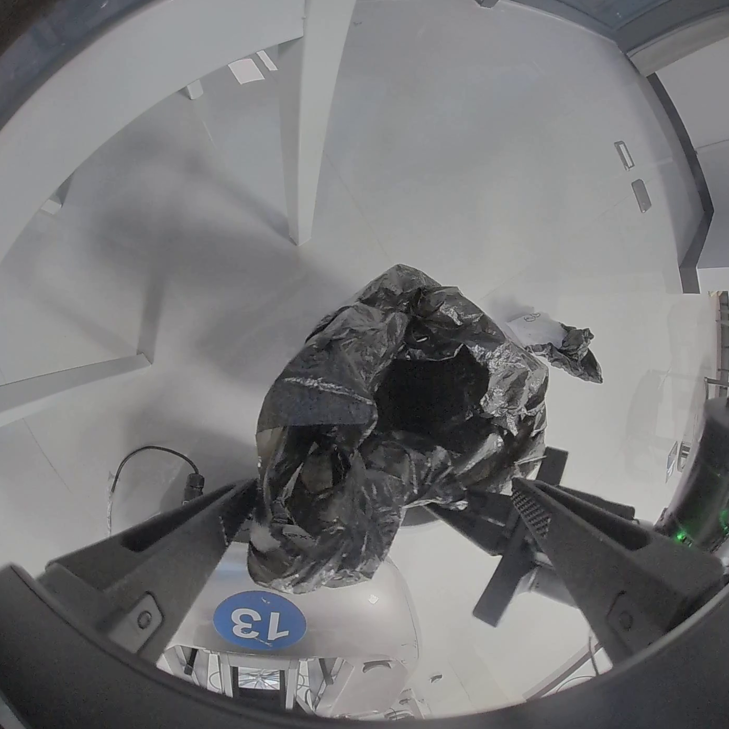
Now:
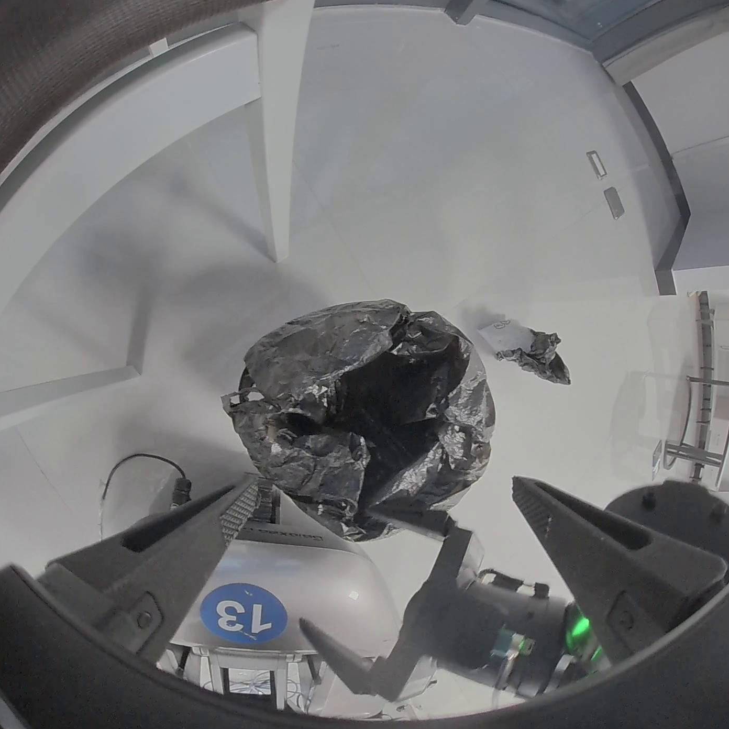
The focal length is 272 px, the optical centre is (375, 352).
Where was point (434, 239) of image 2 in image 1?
[463, 226]
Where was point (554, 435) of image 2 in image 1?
[576, 434]
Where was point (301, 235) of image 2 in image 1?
[324, 218]
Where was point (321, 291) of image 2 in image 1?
[345, 277]
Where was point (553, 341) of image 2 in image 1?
[586, 337]
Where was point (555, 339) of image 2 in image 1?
[588, 335]
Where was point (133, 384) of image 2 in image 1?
[143, 373]
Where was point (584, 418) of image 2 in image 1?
[606, 417]
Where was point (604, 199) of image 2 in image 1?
[631, 191]
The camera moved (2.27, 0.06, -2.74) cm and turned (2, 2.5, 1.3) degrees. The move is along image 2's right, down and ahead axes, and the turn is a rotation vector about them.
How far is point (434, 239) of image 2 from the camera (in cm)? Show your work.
Same point in image 1: (463, 226)
Lens distortion: too large to triangulate
Estimated depth ≈ 52.9 cm
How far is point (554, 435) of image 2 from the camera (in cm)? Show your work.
Same point in image 1: (576, 434)
Lens distortion: too large to triangulate
Estimated depth ≈ 68.9 cm
